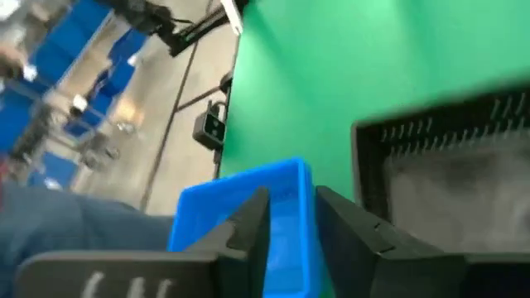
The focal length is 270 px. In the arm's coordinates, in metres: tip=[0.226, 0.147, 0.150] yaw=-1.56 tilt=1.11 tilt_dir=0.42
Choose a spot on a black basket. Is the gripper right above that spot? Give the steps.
Black basket: at (447, 165)
Where the gripper would land: (407, 264)
Error right in the image ≈ 0.052 m
Error up in the image ≈ 0.072 m
Image right, in the arm's axes = (cos(yaw), sin(yaw)) = (cos(-1.56), sin(-1.56)) = (0.011, -1.000)
Image up, in the arm's axes = (-sin(yaw), cos(yaw)) = (1.000, 0.011)
Move = error right · image right + error up · image up = 0.052 · (0.011, -1.000) + 0.072 · (1.000, 0.011) = (0.073, -0.051) m
New position = tip + move = (0.226, 0.147) + (0.073, -0.051) = (0.299, 0.096) m
Distance to move = √(0.073² + (-0.051)²) = 0.089 m
Lined up (within 0.02 m)? 0.089 ≥ 0.02, so no
